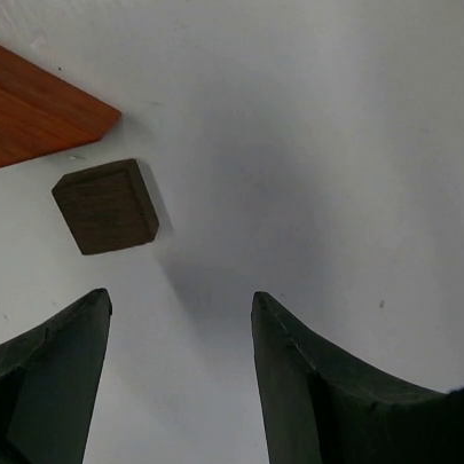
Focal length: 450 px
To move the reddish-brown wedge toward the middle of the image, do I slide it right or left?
Right
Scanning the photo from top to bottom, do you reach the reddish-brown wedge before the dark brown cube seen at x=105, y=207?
Yes
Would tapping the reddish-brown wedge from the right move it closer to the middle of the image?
No
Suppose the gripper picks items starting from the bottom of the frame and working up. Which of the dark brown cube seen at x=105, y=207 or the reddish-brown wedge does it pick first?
The dark brown cube
